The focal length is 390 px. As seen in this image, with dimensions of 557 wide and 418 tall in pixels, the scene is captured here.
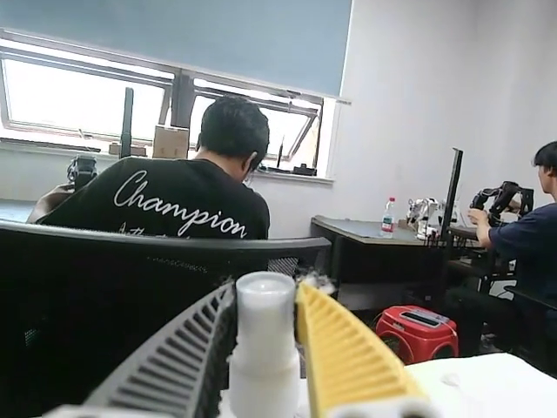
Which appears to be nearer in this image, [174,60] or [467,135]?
[174,60]

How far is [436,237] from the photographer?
6.500 feet

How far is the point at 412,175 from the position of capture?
263.8 centimetres

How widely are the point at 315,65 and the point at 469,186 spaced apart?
1.415 m

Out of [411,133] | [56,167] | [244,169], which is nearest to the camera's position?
[244,169]

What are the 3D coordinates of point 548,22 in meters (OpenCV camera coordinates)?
(1.771, -1.181, 2.501)

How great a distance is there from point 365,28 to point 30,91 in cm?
186.4

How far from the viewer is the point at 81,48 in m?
1.856

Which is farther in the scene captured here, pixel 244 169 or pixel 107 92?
pixel 107 92

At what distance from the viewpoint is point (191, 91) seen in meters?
2.107

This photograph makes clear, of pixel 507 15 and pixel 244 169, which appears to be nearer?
pixel 244 169

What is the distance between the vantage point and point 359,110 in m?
2.434

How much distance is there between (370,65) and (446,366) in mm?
2216

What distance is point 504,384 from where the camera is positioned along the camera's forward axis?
1.652 feet

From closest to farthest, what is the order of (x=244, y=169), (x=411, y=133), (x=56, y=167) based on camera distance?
(x=244, y=169) < (x=56, y=167) < (x=411, y=133)

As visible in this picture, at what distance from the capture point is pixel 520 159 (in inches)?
102.28

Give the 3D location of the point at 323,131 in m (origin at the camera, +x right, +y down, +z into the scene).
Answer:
(0.307, -0.458, 2.400)

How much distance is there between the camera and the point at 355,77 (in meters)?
2.396

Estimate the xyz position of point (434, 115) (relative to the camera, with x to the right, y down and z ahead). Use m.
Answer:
(1.083, -0.607, 2.647)

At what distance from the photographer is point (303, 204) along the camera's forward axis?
7.756ft

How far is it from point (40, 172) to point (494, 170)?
8.959 feet

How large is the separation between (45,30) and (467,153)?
2.645 m

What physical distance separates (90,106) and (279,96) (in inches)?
39.76
